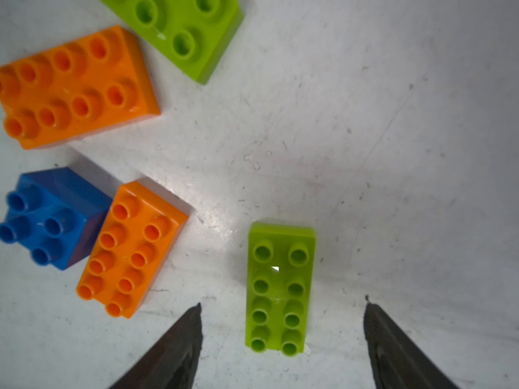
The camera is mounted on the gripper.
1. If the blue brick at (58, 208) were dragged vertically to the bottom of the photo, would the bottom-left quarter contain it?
yes
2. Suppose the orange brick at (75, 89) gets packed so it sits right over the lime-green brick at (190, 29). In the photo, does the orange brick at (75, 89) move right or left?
right
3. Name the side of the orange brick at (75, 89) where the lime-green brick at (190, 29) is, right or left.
right
